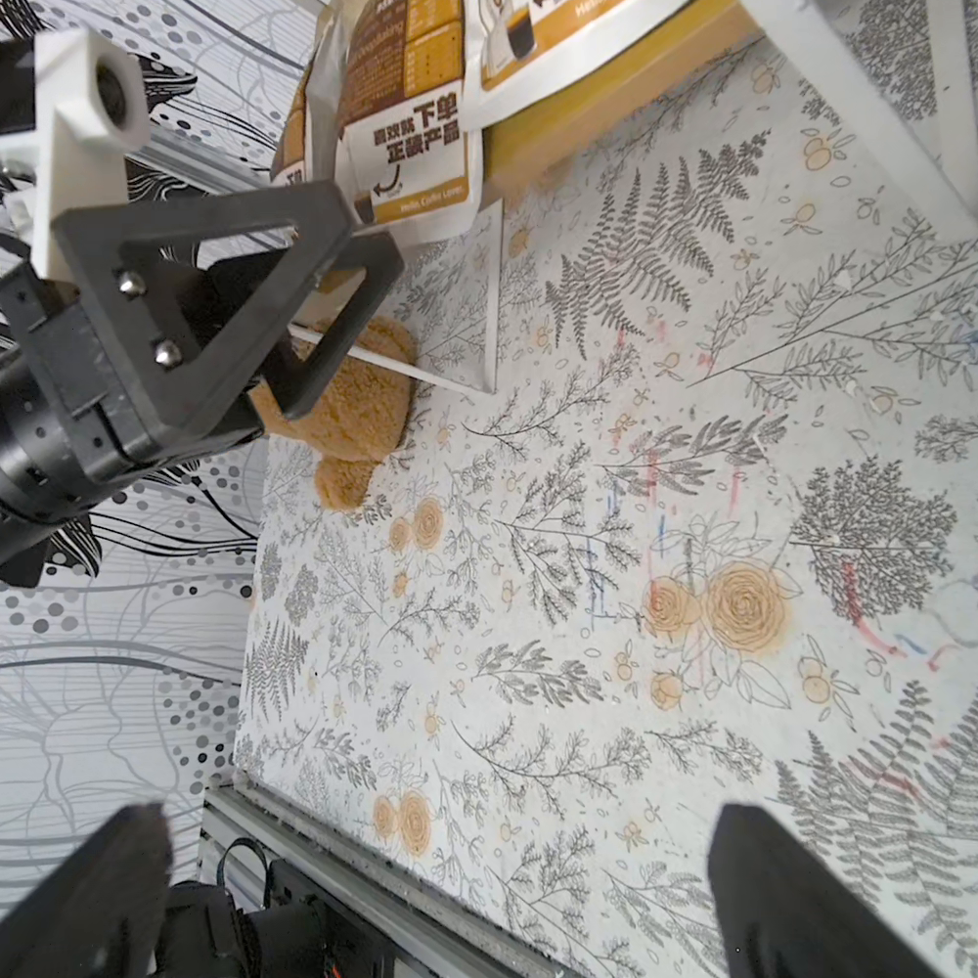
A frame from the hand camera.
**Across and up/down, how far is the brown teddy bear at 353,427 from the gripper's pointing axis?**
Left 2.8 inches, down 4.7 inches.

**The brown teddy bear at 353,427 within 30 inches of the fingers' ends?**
Yep.

